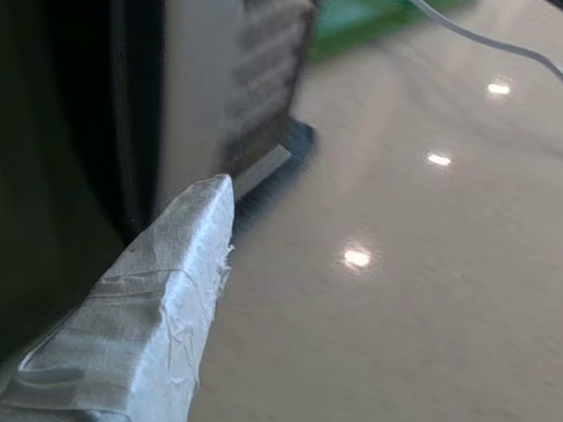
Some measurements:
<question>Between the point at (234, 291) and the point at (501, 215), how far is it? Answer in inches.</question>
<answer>8.4</answer>
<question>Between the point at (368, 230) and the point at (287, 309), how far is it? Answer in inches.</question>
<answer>3.4</answer>
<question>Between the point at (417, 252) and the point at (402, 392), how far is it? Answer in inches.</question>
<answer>4.1</answer>
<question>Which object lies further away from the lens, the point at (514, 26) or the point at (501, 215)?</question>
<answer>point at (514, 26)</answer>
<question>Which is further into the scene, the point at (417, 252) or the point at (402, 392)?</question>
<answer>point at (417, 252)</answer>
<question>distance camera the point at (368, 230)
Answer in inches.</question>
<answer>15.1</answer>
